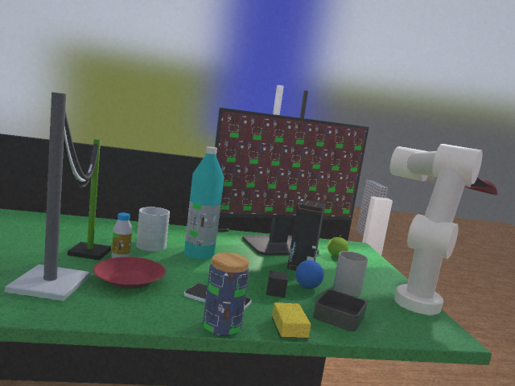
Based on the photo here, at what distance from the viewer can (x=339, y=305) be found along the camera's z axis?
1.06m

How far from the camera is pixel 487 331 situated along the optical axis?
284.6 cm

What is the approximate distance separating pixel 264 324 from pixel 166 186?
2.980 ft

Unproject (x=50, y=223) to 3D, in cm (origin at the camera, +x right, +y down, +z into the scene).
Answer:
(-43.5, 6.5, 93.4)

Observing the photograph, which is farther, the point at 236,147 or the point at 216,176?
the point at 236,147

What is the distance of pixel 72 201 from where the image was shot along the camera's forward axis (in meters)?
1.68

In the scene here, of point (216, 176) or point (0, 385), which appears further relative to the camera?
point (0, 385)

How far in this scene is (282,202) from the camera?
1425mm

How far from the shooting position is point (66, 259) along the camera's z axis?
1.12 m

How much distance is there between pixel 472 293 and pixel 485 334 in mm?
712

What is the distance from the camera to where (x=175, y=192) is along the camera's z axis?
172.1 cm

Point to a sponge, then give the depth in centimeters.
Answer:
[290, 322], 88.1 centimeters

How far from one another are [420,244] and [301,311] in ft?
1.19

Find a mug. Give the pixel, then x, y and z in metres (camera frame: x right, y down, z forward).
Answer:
[152,228], at (-0.293, 0.100, 1.244)

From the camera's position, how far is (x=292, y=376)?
1970mm

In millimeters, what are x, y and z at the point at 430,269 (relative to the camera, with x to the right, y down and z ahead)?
(422, 188, 1088)

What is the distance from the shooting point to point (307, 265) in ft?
3.69

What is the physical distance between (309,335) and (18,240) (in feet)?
2.70

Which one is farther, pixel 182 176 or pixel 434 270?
pixel 182 176
